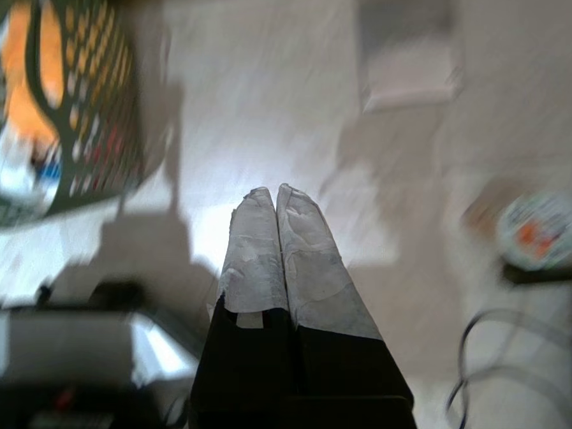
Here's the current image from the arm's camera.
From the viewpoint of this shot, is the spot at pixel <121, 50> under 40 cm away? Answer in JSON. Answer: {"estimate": false}
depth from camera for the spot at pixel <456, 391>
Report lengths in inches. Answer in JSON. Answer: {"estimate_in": 28.7}
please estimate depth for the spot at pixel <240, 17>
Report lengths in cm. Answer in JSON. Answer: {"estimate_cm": 71.2}
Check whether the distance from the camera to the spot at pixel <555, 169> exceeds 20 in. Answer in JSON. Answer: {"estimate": true}
